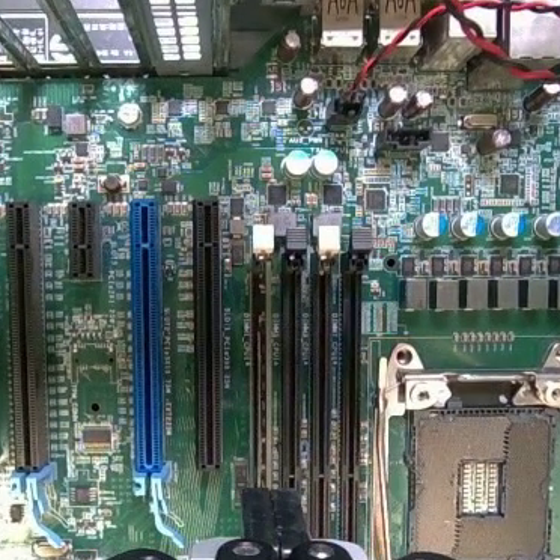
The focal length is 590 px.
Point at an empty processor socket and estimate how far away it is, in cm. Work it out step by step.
Location: (479, 473)
Edge pixels: (413, 483), (547, 489)
Size in the image = sqrt((547 - 413)^2 + (489 - 483)^2) = 134 px
Real size ≈ 4.8 cm
Depth = focal length * real size / size in the image = 590 * 4.8 / 134 = 21.1 cm
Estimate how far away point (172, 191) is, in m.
0.199
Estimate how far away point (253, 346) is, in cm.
20.4
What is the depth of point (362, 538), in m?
0.209
